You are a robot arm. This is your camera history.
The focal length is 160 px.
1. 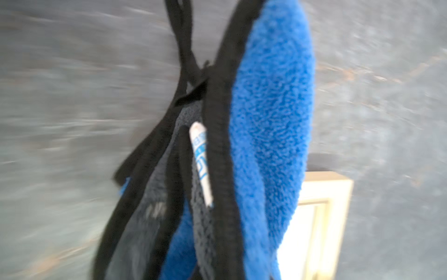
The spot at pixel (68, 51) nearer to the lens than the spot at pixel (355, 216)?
yep
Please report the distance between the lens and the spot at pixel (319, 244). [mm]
139 millimetres
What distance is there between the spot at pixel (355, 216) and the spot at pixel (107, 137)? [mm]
252 millimetres
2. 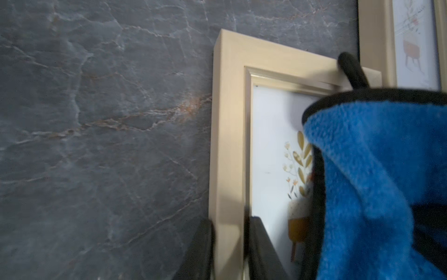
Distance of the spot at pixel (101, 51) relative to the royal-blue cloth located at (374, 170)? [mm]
166 millimetres
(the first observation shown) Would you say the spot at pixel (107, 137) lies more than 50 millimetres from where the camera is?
yep
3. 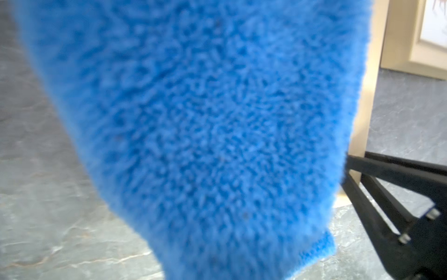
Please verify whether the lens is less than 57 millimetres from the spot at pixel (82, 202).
nope
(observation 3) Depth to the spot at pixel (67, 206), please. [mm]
94 millimetres
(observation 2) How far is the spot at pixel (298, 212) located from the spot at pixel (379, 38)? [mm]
154 millimetres
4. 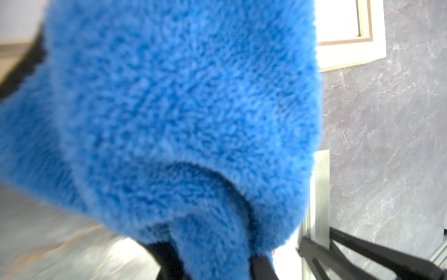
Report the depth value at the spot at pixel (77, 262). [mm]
93 millimetres
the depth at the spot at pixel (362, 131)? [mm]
197 millimetres
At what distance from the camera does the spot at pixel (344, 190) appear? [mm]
191 millimetres
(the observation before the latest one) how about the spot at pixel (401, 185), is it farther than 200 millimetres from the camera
nope
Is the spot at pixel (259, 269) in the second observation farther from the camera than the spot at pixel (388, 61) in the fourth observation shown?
nope
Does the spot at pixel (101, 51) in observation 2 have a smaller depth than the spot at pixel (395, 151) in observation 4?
yep
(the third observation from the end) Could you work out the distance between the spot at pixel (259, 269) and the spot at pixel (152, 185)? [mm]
69 millimetres
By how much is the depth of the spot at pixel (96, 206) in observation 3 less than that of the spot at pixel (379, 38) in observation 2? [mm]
34 millimetres
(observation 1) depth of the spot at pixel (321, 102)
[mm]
140 millimetres
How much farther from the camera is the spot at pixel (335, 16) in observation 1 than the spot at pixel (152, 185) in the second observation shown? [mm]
35 millimetres
